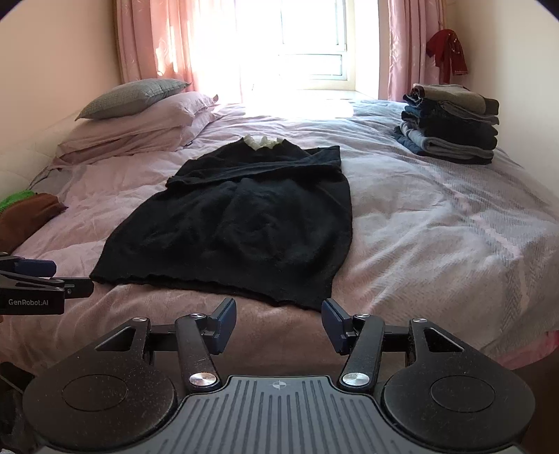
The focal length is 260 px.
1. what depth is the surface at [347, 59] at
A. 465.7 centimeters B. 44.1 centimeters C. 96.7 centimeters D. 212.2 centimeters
D
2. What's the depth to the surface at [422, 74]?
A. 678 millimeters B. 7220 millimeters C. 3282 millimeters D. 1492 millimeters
D
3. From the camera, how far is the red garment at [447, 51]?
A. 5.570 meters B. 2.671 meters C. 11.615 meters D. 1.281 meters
D
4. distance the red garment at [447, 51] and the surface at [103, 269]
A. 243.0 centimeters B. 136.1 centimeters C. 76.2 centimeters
A
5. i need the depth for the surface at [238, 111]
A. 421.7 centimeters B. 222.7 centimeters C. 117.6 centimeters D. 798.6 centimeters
C
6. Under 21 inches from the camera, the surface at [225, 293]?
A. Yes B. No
A
